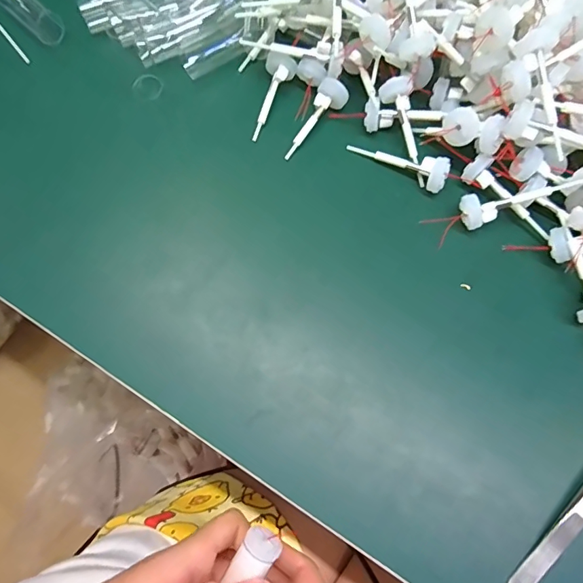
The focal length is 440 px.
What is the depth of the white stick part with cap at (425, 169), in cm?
28.3
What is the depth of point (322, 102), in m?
0.284
